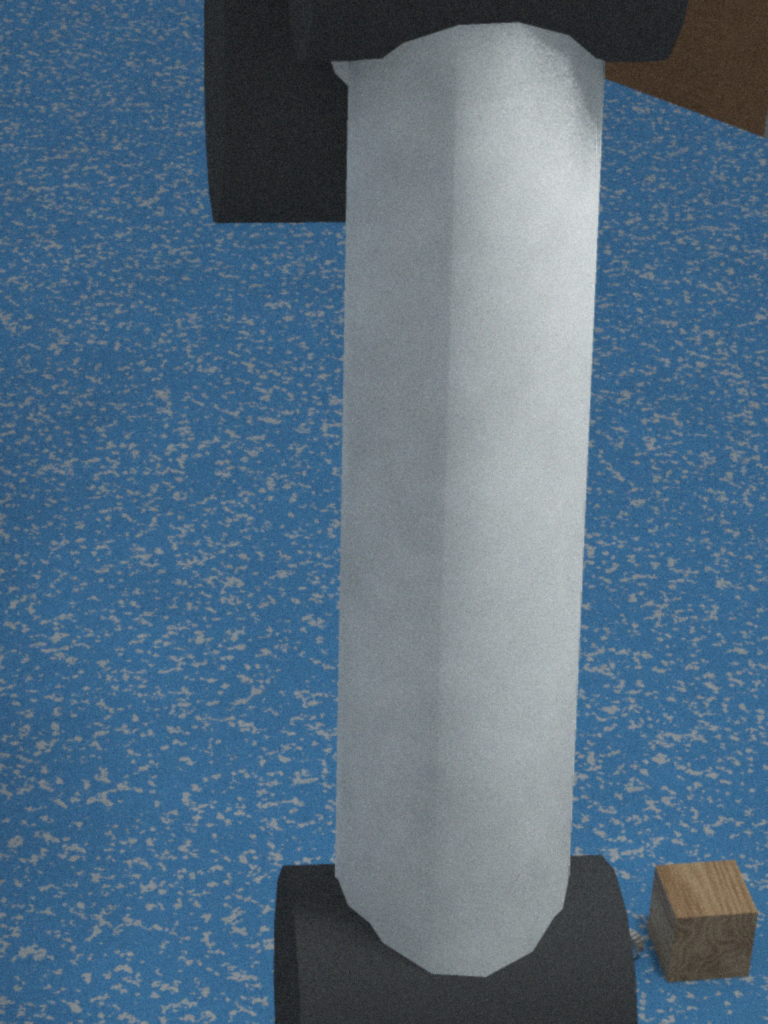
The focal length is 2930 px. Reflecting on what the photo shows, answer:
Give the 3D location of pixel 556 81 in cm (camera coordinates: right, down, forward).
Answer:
(5.2, -12.9, 87.8)

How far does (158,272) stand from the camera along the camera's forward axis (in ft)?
5.778

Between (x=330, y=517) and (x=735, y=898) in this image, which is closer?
(x=735, y=898)

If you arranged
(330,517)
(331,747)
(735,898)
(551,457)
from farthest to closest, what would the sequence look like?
1. (330,517)
2. (331,747)
3. (735,898)
4. (551,457)

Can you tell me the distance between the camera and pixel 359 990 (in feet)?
3.132

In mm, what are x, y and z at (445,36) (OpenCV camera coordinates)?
(18, -141, 868)

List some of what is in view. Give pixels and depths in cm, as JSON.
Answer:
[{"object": "cube", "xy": [702, 921], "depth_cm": 121.6}]

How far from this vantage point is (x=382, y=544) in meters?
0.925

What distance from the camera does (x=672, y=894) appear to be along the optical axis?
4.019 ft

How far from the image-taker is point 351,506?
0.937m

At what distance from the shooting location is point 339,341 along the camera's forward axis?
1.698m

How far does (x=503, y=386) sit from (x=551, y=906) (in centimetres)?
18.5

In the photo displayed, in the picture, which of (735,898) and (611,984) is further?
(735,898)

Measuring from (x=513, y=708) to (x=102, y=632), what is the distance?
52.7 centimetres

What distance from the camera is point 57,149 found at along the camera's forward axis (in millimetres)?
1902

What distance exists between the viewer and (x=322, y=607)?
1460 millimetres

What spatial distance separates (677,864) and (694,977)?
48 millimetres

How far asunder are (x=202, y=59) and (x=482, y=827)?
1.182 metres
